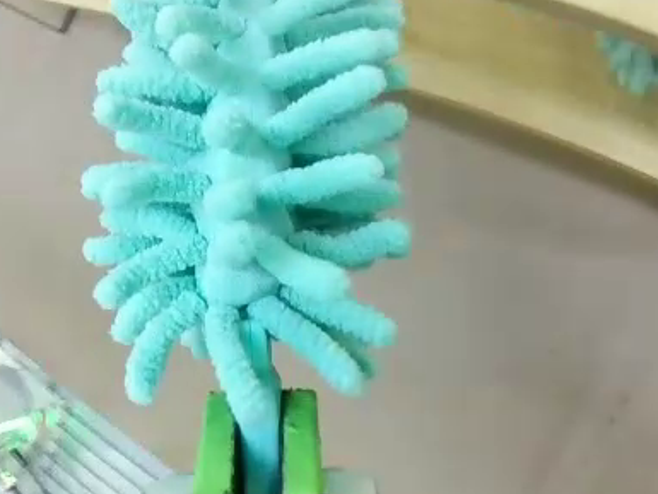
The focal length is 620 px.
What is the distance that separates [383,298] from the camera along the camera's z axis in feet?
1.88

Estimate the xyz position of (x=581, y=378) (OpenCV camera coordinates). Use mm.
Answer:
(223, 112, 502)

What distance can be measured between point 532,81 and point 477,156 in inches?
6.74

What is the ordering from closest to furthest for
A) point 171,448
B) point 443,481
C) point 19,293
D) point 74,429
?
point 443,481 < point 171,448 < point 19,293 < point 74,429

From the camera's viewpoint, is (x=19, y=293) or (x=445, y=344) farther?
(x=19, y=293)

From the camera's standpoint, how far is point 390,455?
1.814 feet

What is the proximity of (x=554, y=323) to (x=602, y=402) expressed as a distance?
0.08 meters

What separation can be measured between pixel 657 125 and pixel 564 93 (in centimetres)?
6.4

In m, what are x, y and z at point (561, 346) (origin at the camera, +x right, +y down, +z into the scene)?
(0.205, 0.084, 0.510)

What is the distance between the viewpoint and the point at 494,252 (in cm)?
53.9

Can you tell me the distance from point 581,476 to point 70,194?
651mm

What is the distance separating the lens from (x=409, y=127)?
577 millimetres

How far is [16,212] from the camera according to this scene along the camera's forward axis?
751mm

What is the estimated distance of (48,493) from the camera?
86.1cm

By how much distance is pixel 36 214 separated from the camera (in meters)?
0.74

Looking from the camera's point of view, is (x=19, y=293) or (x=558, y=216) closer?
(x=558, y=216)

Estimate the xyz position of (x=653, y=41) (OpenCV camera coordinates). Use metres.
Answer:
(0.123, -0.075, 0.200)

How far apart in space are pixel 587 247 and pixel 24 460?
849 mm

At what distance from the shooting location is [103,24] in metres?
0.73

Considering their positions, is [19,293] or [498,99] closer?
[498,99]

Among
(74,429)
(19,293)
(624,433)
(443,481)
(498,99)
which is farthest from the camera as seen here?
(74,429)

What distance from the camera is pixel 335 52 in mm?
118
